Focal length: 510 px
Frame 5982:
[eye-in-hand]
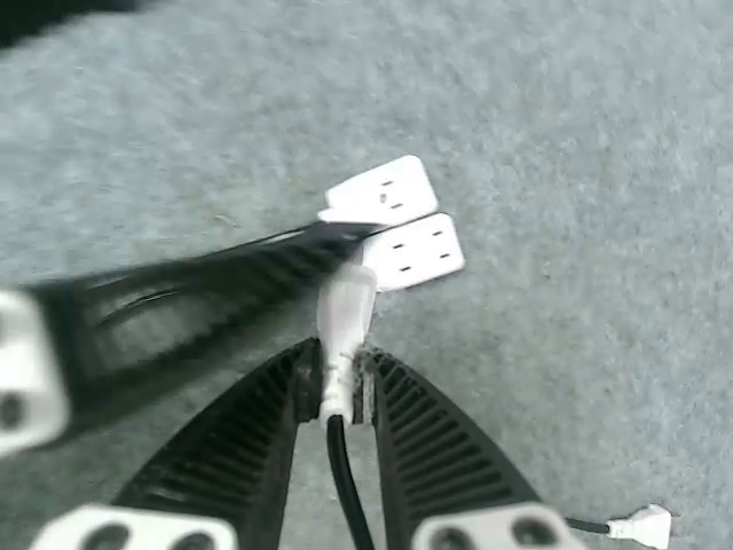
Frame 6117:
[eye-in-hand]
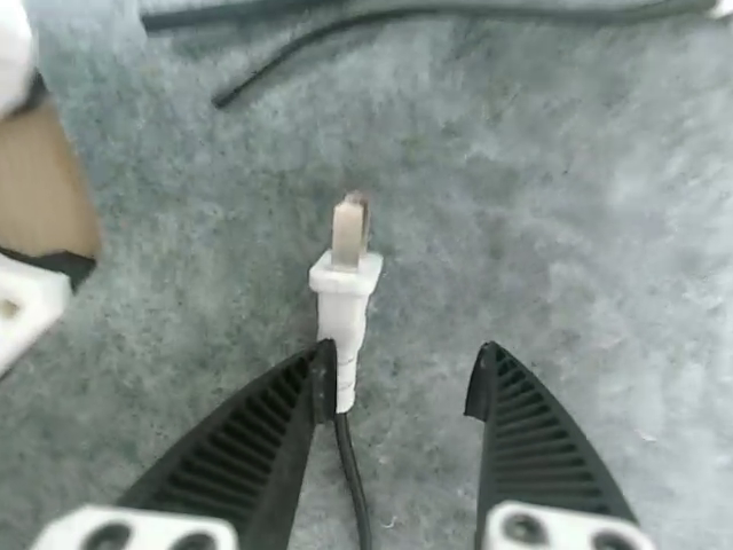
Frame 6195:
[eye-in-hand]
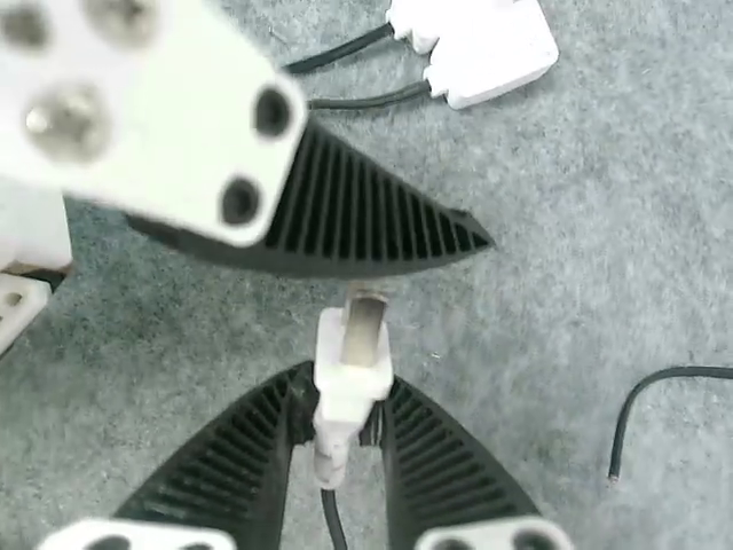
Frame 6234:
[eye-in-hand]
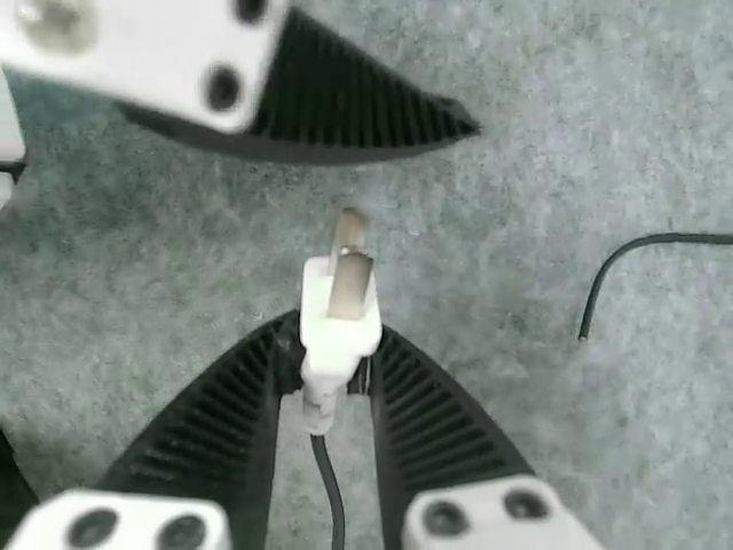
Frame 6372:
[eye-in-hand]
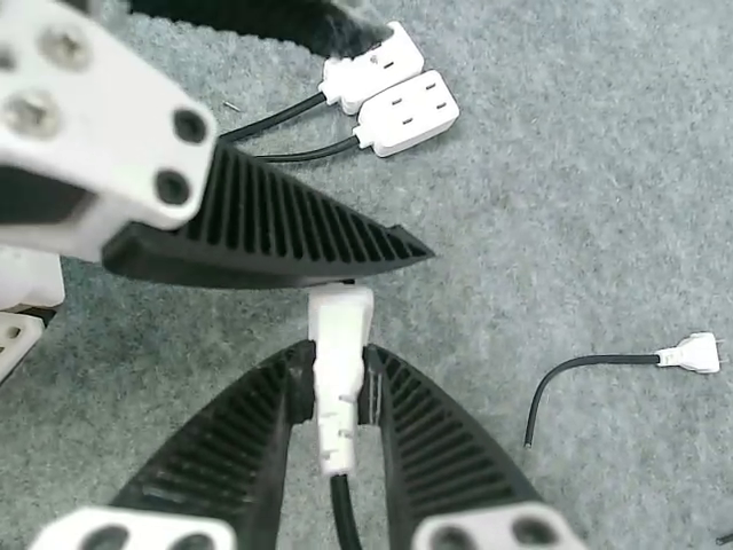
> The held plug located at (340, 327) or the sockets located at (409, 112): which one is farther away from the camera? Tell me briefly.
It would be the sockets.
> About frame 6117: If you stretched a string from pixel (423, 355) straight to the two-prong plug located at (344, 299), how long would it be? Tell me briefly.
I'd say 3.0 cm.
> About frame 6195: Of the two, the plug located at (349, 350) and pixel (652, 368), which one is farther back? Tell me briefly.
Farther: pixel (652, 368)
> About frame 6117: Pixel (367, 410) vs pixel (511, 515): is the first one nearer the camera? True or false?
False
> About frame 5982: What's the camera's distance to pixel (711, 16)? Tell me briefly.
Close to 32.1 cm.
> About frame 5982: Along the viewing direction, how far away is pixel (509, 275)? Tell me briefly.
That's 29.3 cm.
